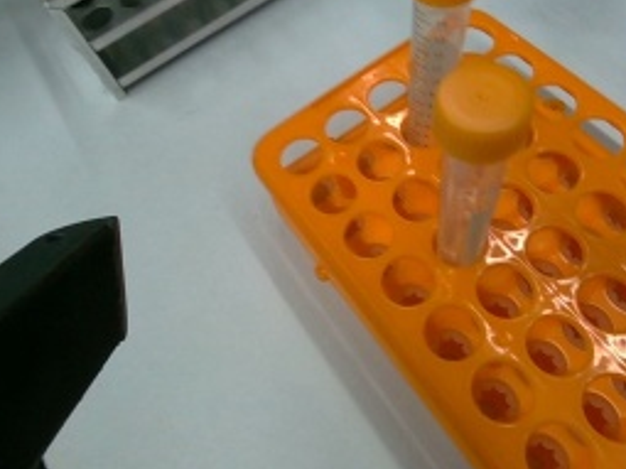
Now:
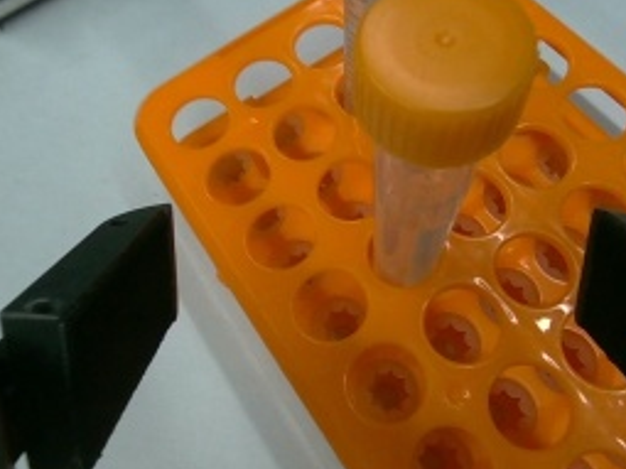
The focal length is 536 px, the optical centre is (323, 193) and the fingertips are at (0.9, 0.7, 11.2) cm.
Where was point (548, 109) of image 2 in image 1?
[562, 135]
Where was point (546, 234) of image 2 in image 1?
[563, 226]
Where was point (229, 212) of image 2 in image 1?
[329, 219]
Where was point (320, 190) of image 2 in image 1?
[394, 201]
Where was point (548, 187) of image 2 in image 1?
[564, 193]
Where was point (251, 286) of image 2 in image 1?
[350, 270]
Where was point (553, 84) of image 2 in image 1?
[567, 117]
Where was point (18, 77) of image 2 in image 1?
[141, 130]
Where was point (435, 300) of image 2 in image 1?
[483, 276]
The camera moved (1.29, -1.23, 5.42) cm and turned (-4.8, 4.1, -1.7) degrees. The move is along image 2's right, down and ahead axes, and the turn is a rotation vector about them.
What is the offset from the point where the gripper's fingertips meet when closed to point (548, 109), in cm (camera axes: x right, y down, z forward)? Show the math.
In image 1: (562, 135)
Lens distortion: small
Without the rotation = (562, 135) rotated by (4.8, -4.1, 1.7) degrees = (522, 98)
Parallax in x = 522 − 548 = -26 px
Pixels from centre = 522 − 323 = 199 px
Depth = (focal length × move right − pixels from centre × move ahead) / parallax = (536 × 1.29 − 199 × 5.42) / (-26) = (691.44 − 1078.58) / (-26) = -387.14 / (-26) = 14.9 cm
Right of the camera = (x − centre x) × depth / focal length = (548 − 323) × 14.9 / 536 = 6.3 cm
Down from the camera = (y − centre y) × depth / focal length = (109 − 193) × 14.9 / 536 = -2.3 cm
Offset = (right, down, depth) − fingertips = (6.3, -2.3, 14.9) − (0.9, 0.7, 11.2) = (5.4, -3.0, 3.7) cm
Between the fingers? no
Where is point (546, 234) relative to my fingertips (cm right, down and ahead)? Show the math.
In image 1: (563, 226)
Lens distortion: small
Without the rotation = (563, 226) rotated by (4.8, -4.1, 1.7) degrees = (517, 187)
Parallax in y = 187 − 234 = -47 px
Pixels from centre = 187 − 193 = -6 px
Depth = (focal length × move down − pixels from centre × move ahead) / parallax = (536 × (-1.23) − (-6) × 5.42) / (-47) = (-659.28 − (-32.52)) / (-47) = -626.76 / (-47) = 13.3 cm
Right of the camera = (x − centre x) × depth / focal length = (546 − 323) × 13.3 / 536 = 5.5 cm
Down from the camera = (y − centre y) × depth / focal length = (234 − 193) × 13.3 / 536 = 1.0 cm
Offset = (right, down, depth) − fingertips = (5.5, 1.0, 13.3) − (0.9, 0.7, 11.2) = (4.6, 0.3, 2.1) cm
Between the fingers? no
